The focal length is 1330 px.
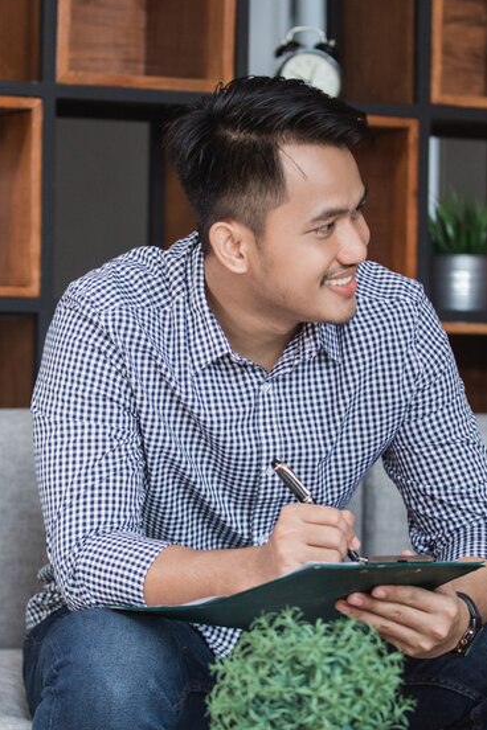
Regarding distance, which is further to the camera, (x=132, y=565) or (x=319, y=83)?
(x=319, y=83)

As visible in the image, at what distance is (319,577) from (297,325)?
26.6 inches

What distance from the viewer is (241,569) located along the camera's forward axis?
1382 millimetres

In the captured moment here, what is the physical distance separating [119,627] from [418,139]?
1487 millimetres

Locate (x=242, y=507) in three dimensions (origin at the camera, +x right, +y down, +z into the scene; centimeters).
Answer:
(0, 19, 176)

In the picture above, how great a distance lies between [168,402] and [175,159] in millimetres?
350

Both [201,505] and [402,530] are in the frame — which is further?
[402,530]

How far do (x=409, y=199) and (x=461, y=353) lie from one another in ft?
1.61

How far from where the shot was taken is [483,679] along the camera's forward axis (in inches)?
62.5

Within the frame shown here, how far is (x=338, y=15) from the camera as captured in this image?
2966 mm

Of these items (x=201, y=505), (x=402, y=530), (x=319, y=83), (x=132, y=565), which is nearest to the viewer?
(x=132, y=565)

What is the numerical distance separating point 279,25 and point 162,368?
5.80ft

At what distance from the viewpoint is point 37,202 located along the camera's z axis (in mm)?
2461

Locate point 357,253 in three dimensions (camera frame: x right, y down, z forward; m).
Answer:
(0.14, -0.14, 1.69)

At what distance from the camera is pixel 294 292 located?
170 centimetres

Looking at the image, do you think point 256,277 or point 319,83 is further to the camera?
point 319,83

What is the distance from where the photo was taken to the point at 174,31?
9.03 ft

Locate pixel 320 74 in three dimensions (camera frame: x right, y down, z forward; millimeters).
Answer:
(158, -592, 2720)

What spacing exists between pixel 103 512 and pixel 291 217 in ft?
1.49

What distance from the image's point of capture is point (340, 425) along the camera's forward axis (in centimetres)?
178

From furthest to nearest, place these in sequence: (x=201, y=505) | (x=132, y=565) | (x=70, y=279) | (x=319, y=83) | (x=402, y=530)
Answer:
(x=70, y=279), (x=319, y=83), (x=402, y=530), (x=201, y=505), (x=132, y=565)

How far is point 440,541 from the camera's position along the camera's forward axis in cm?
180

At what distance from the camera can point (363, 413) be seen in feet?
5.87
